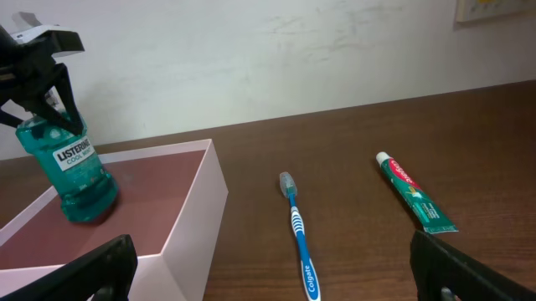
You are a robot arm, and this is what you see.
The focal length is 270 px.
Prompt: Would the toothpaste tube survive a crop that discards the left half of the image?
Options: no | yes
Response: yes

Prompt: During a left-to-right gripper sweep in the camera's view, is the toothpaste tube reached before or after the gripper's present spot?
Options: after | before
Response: after

